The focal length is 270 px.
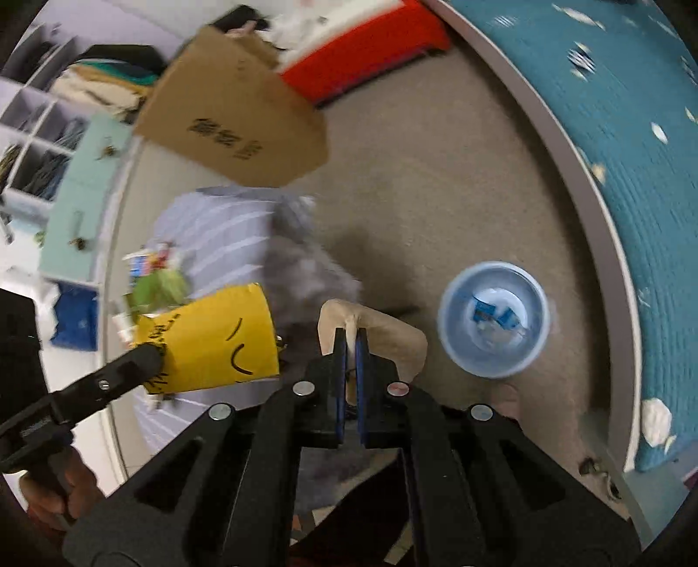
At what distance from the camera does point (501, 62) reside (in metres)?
0.466

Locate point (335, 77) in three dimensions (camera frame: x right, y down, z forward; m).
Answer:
(-0.073, -0.944, 1.074)

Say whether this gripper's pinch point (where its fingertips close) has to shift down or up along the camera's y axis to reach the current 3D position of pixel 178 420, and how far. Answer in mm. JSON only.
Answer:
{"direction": "down", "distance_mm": 183}

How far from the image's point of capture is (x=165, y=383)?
0.384 feet

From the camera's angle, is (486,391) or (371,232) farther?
(371,232)

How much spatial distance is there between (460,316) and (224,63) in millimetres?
1170

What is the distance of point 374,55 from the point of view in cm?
96.4

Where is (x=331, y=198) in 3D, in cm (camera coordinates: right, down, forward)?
(-8.2, -31.0, 114.8)

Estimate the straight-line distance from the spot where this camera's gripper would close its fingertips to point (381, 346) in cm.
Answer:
1.5

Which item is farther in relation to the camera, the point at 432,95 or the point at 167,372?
the point at 432,95

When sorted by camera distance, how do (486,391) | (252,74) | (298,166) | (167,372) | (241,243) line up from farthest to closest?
(298,166)
(252,74)
(486,391)
(241,243)
(167,372)

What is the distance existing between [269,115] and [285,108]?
110 mm

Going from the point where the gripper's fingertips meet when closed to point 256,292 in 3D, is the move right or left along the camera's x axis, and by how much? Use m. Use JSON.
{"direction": "left", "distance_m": 0.060}

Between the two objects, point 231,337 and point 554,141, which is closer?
point 231,337

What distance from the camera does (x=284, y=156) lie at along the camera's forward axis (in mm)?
1143

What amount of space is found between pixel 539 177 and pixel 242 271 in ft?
3.026

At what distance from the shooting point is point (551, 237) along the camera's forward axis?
0.660 meters

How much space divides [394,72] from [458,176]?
0.747m

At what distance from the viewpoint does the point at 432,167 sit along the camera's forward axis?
36.28 inches

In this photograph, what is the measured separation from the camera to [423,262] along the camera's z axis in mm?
880

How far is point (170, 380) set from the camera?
0.119 meters

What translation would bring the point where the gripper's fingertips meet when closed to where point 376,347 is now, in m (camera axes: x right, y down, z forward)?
(0.012, 0.003, 0.002)

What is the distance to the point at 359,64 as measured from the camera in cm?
101.0

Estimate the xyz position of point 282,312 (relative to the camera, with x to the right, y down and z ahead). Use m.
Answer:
(-0.072, 0.046, 0.277)

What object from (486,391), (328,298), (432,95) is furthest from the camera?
(432,95)

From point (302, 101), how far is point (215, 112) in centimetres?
47.9

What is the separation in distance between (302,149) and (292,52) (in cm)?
53.1
